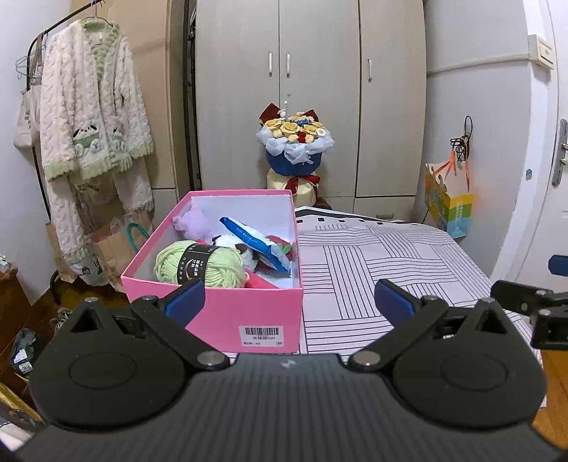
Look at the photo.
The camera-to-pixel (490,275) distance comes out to 691 mm.
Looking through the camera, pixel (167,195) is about 1277 mm away.
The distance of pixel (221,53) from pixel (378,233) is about 931 mm.
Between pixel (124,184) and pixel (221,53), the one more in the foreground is pixel (221,53).
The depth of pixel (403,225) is 660 mm.
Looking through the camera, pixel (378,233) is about 587 mm away.
